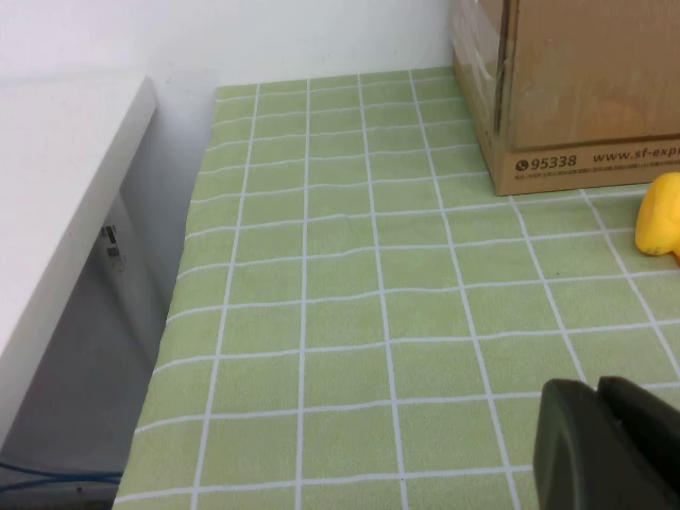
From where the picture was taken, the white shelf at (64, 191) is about forty-six centimetres away.
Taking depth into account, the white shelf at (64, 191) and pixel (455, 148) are twenty-nine centimetres apart.
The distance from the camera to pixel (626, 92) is thirty-nine centimetres.
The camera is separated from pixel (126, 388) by seventy-five centimetres.
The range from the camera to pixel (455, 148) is fifty centimetres.
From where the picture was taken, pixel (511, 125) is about forty centimetres away.
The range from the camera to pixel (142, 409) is thirty-three centimetres.
